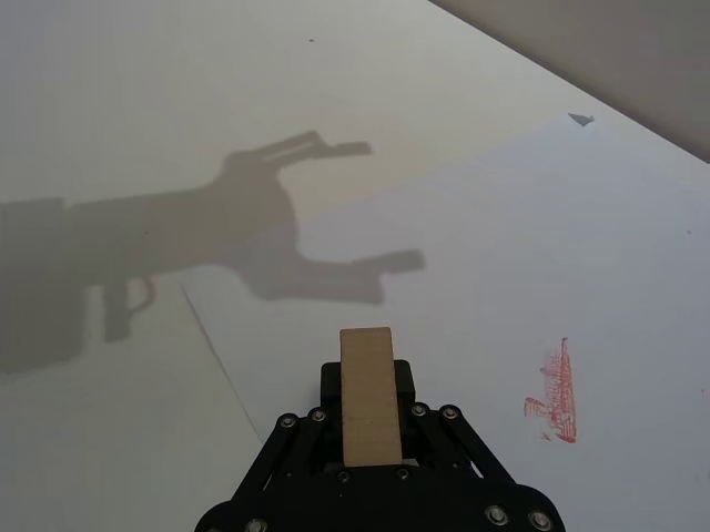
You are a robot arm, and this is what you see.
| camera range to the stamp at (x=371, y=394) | 14.1 centimeters. |
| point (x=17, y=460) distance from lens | 16.3 centimeters. |
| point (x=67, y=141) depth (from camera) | 23.6 centimeters. |
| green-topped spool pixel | Not found. |
